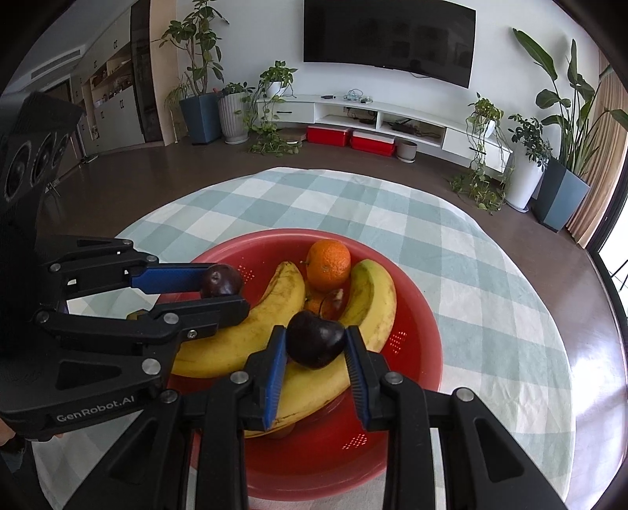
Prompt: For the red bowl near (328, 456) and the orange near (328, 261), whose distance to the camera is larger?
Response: orange

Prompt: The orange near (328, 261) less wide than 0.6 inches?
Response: no

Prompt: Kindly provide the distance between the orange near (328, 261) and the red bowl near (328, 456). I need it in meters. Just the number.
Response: 0.126

